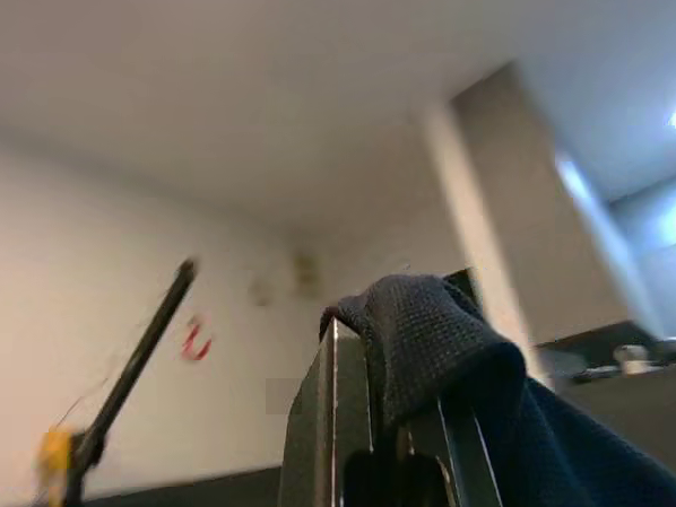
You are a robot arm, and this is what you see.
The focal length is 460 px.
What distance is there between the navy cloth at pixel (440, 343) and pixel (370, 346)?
roughly 1.5 cm
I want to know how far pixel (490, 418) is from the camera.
The camera is 7.6 cm from pixel (490, 418).
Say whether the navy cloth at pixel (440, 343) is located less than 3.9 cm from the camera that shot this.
no
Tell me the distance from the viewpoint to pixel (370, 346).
It's 8.3 cm away.
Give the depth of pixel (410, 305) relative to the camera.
Pixel (410, 305) sits about 8.1 cm away.
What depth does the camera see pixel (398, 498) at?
6.5 cm from the camera.
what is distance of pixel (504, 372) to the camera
Around 7.3 cm.
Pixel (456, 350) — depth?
Roughly 7.1 cm from the viewpoint.
